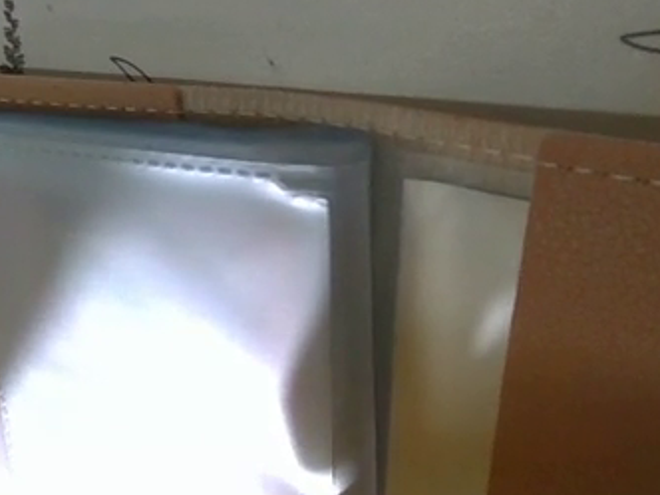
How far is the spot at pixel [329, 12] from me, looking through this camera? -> The spot at pixel [329, 12] is at a depth of 8.3 centimeters.
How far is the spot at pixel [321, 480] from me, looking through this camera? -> In this image, the depth of the spot at pixel [321, 480] is roughly 9.2 centimeters.
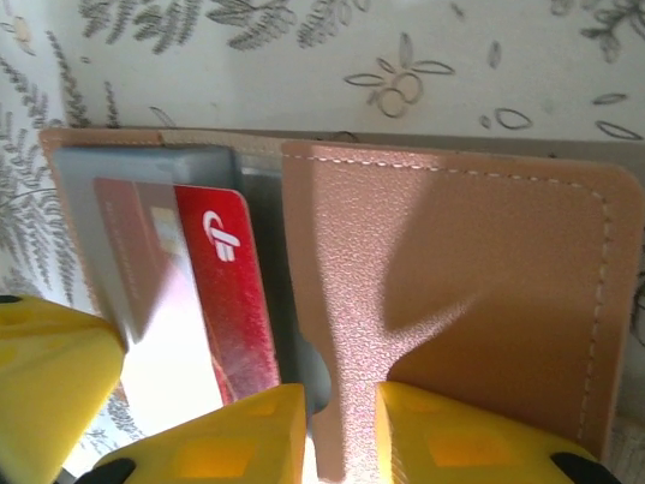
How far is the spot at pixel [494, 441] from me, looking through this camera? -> The spot at pixel [494, 441] is at a depth of 6.9 centimeters.
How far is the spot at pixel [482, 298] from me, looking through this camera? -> In this image, the depth of the spot at pixel [482, 298] is roughly 7.3 centimeters.
